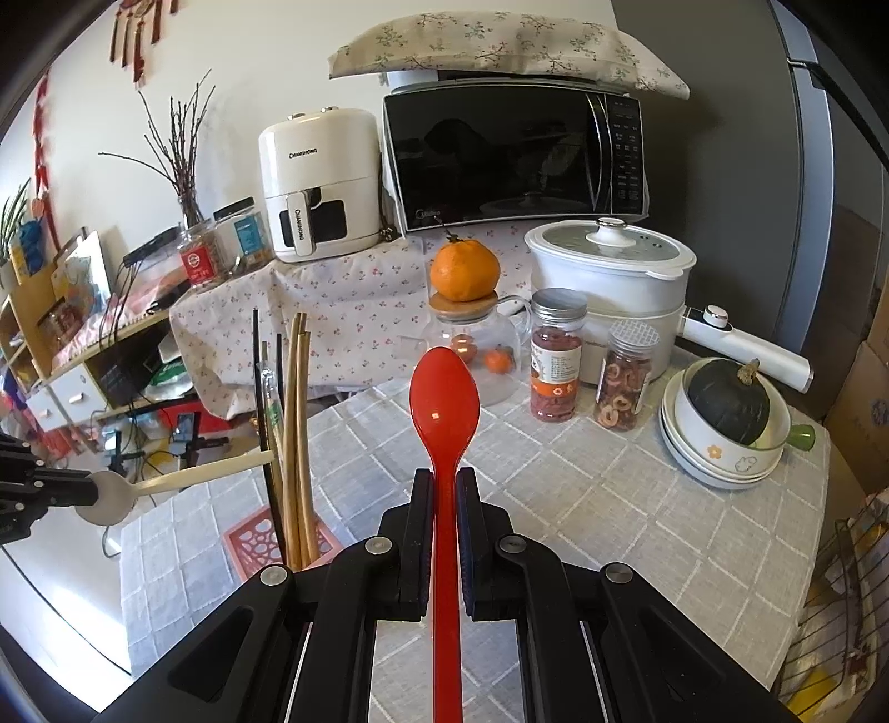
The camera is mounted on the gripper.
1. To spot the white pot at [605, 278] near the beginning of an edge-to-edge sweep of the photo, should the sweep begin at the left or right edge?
Right.
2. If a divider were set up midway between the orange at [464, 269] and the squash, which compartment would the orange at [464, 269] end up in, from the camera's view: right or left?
Left.
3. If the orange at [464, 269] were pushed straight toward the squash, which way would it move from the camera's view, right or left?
Right.
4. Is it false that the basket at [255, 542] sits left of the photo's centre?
No.
